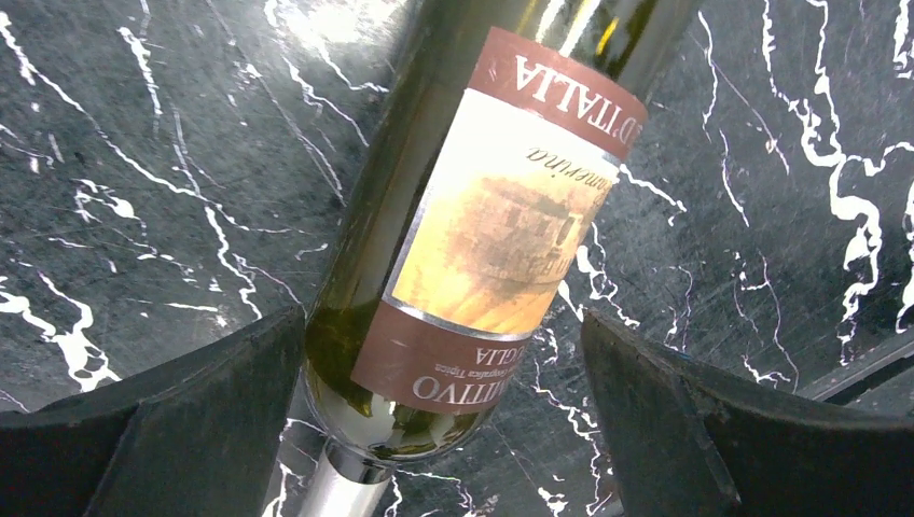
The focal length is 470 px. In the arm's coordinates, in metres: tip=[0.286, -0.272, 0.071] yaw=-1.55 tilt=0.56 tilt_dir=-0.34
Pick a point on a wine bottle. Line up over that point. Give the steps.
Wine bottle: pixel (515, 113)
Spot straight below the gripper: (441, 318)
Error right in the picture ≈ 0.014 m
Error up in the picture ≈ 0.064 m
Picture right, in the arm's axes = (cos(yaw), sin(yaw)) = (cos(-1.55), sin(-1.55)) = (0.021, -1.000)
Picture up, in the arm's axes = (-sin(yaw), cos(yaw)) = (1.000, 0.021)
Move = error right * picture right + error up * picture up = 0.014 * (0.021, -1.000) + 0.064 * (1.000, 0.021) = (0.064, -0.013) m
Goal = tip + move = (0.286, -0.272) + (0.064, -0.013) = (0.350, -0.285) m
Length of the move = sqrt(0.064^2 + (-0.013)^2) = 0.065 m
Lined up already (within 0.02 m)? 0.065 >= 0.02, so no
